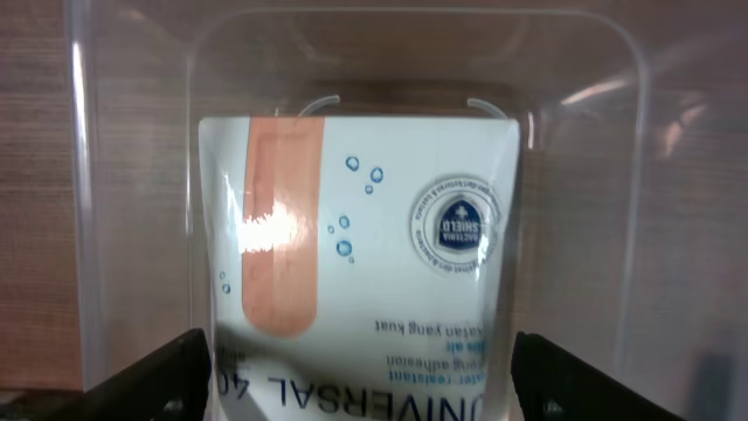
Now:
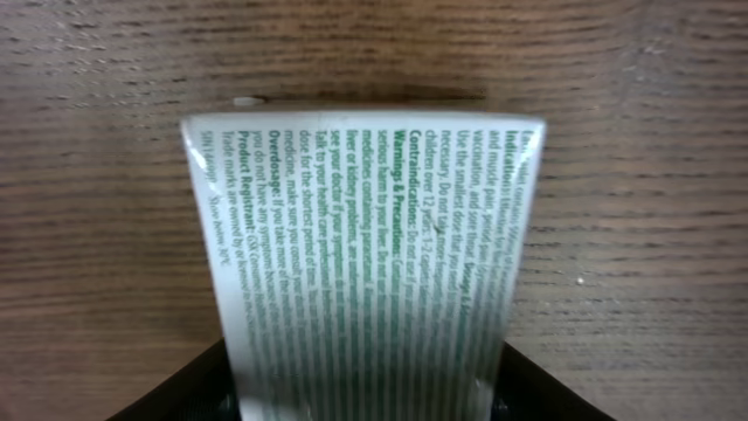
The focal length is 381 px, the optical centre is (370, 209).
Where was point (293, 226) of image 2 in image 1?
out of view
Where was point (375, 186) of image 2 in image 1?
out of view
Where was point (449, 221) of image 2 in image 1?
out of view
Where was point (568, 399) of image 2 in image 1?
on the gripper
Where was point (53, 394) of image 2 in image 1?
out of view
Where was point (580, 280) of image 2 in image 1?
out of view
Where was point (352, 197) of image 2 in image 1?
out of view
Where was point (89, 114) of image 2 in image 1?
[656, 352]
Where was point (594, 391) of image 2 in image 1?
out of view
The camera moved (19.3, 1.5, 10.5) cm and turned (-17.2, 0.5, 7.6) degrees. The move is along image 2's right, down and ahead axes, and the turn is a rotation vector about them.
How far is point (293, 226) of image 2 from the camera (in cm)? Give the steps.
In image 1: out of view, so can't triangulate
Depth ≈ 5.8 cm
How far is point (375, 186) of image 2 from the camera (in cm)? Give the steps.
In image 1: out of view, so can't triangulate
Depth ≈ 5.5 cm
